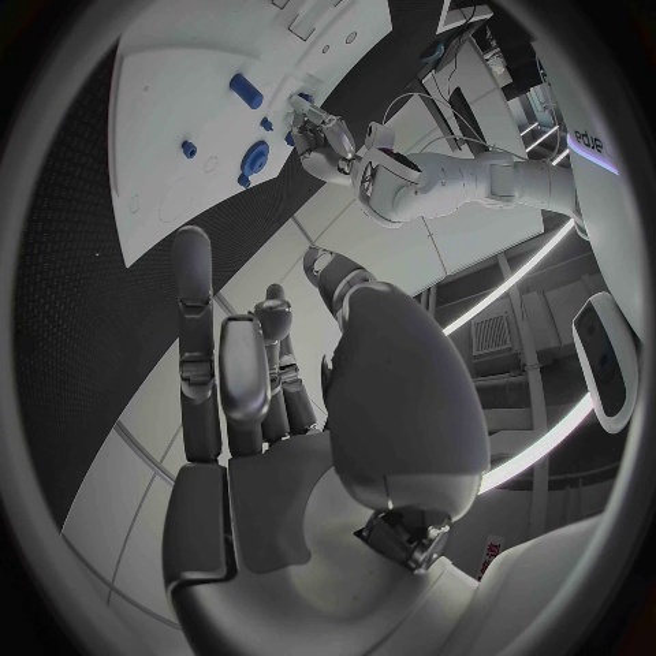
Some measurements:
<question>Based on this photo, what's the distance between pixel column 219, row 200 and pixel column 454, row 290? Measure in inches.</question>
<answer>148.9 in.</answer>
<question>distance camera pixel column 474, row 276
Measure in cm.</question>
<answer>257.7 cm.</answer>
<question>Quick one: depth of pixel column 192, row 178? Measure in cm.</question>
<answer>18.1 cm.</answer>
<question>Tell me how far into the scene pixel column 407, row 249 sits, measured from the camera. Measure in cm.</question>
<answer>154.1 cm.</answer>
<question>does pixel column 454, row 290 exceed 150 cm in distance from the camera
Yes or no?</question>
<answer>Yes.</answer>
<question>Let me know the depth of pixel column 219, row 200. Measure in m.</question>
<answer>0.288 m.</answer>
